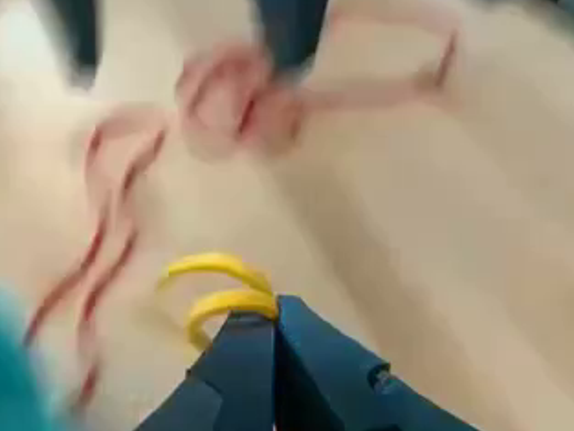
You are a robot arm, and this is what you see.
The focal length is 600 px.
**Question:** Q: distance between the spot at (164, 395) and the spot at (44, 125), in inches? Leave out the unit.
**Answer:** 6.3

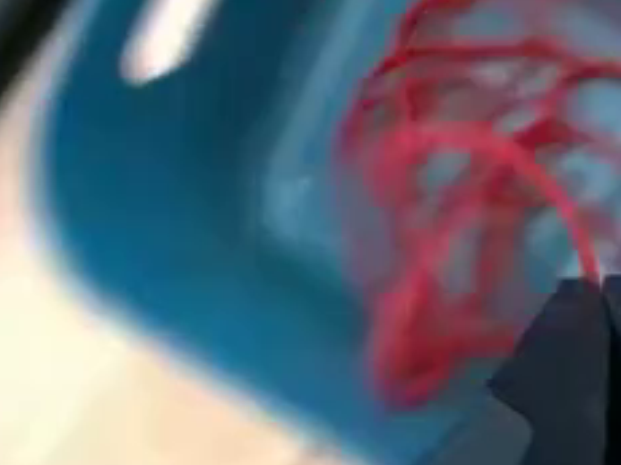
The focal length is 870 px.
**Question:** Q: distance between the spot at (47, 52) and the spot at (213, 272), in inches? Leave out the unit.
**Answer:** 3.5

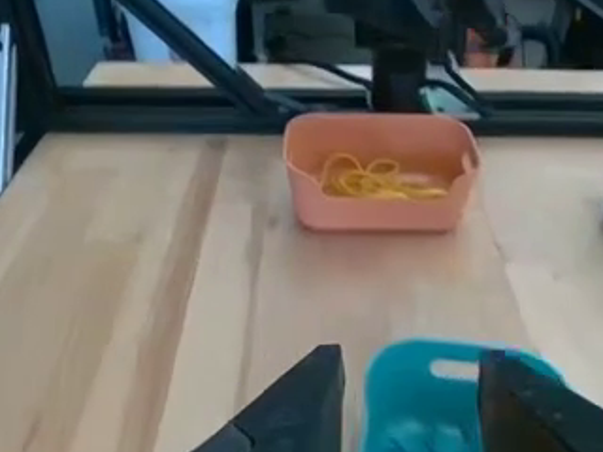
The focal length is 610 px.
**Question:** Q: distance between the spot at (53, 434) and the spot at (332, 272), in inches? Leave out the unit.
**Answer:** 8.4

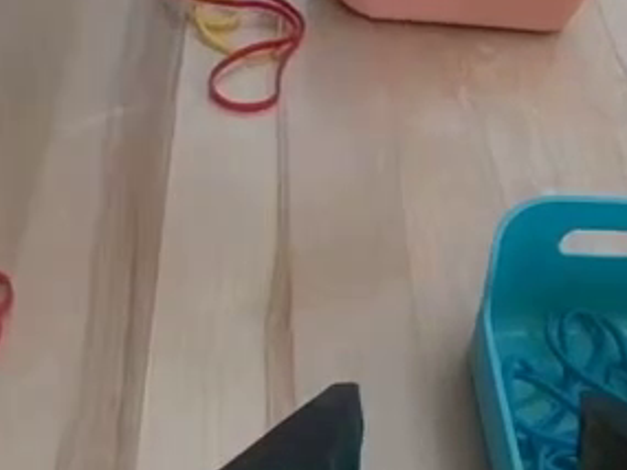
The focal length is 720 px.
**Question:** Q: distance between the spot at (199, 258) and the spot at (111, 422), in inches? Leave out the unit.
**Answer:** 2.7

